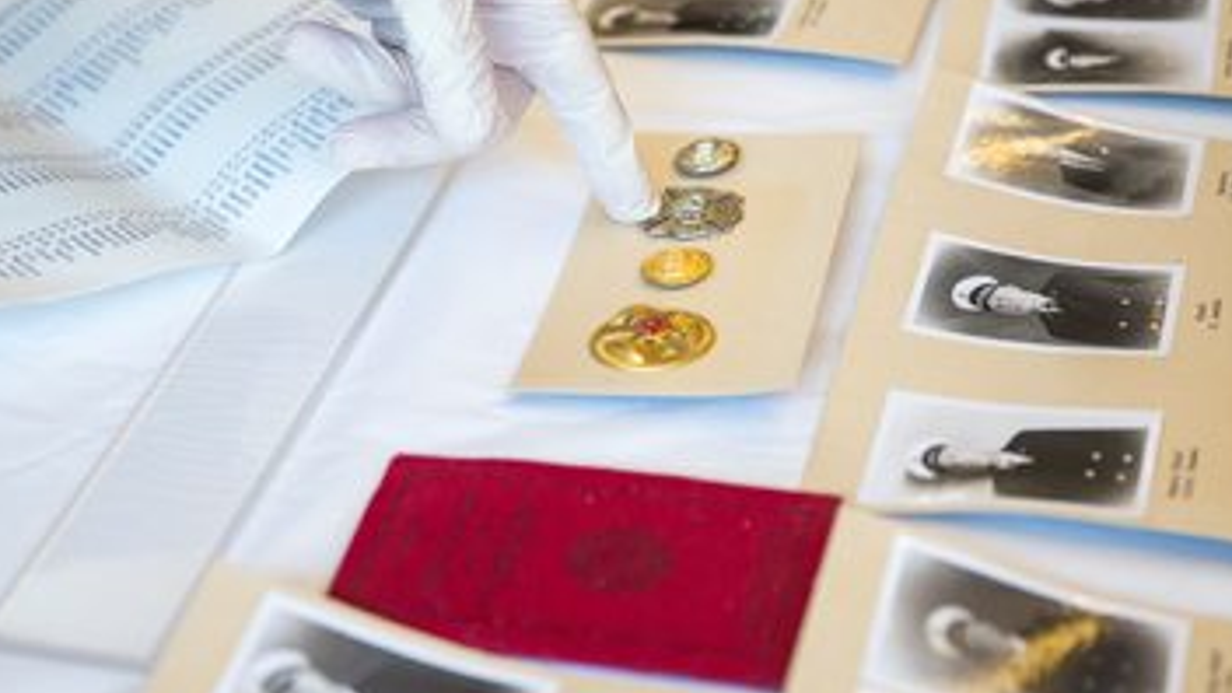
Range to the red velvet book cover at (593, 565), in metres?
0.939 metres or so.

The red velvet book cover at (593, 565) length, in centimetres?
13.5 centimetres end to end.

